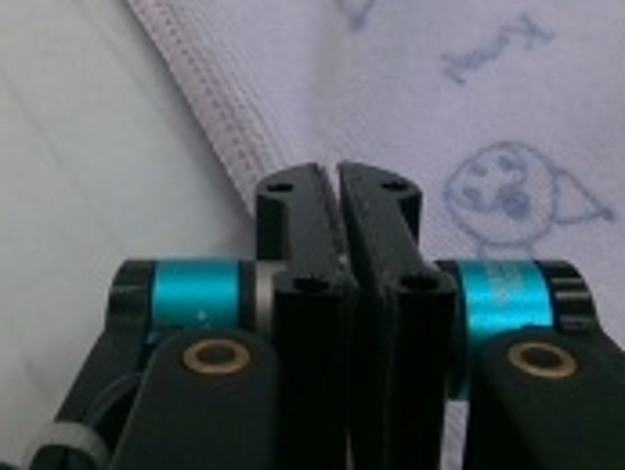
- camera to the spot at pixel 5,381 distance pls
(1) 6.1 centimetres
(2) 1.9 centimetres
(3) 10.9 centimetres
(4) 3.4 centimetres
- 3
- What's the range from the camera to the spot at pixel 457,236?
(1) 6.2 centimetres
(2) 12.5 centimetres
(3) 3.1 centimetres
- 2
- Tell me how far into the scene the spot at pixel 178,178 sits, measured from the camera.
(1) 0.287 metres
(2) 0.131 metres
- 2
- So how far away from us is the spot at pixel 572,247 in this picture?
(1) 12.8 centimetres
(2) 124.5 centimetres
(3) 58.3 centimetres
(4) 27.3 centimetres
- 1
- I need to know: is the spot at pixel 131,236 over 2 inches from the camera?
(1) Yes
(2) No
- 1
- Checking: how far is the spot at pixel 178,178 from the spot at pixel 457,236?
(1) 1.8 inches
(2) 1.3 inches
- 1
